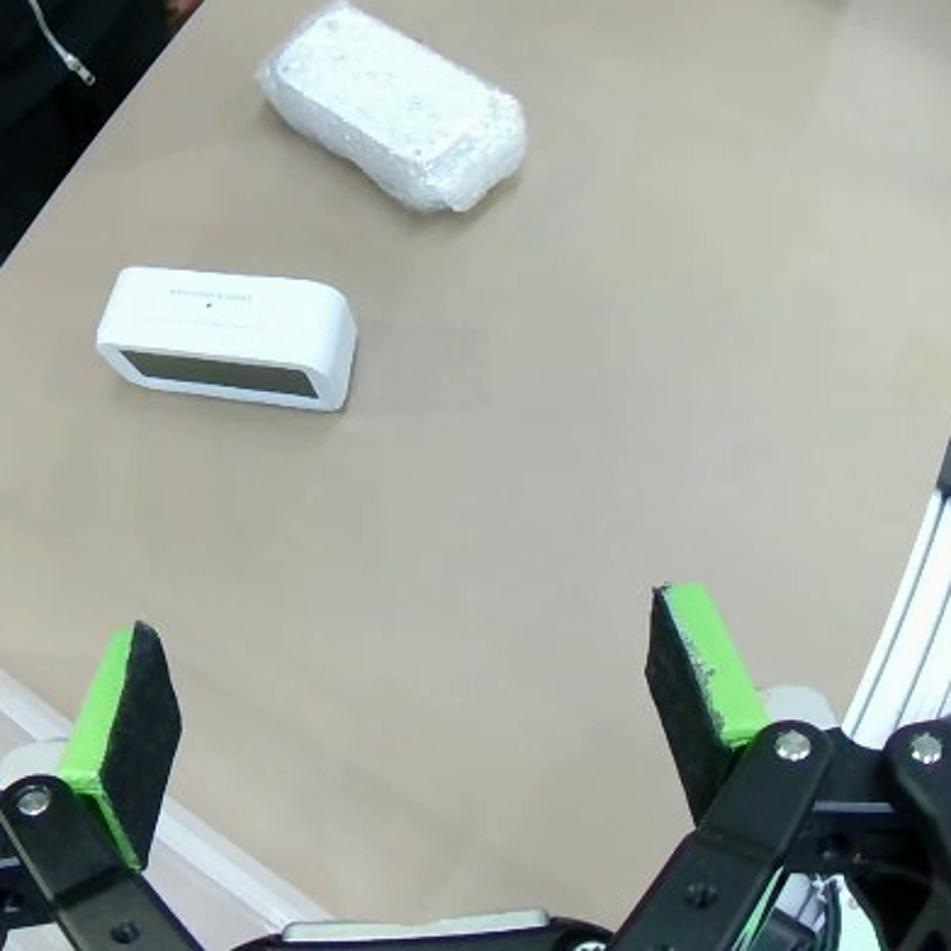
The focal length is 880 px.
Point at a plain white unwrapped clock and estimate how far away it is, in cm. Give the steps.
Location: (224, 336)
Opposite edges: (100, 318), (353, 351)
Span in pixels = sqrt((353 - 100)^2 + (351 - 318)^2) = 255 px
True span: about 13.9 cm
Distance from the camera = focal length * true span / span in pixels = 880 * 13.9 / 255 = 48.0 cm
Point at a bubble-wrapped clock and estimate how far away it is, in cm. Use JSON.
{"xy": [397, 110], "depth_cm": 50.6}
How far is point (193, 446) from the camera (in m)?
0.508
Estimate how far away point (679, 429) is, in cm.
46.5
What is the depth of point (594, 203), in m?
0.521
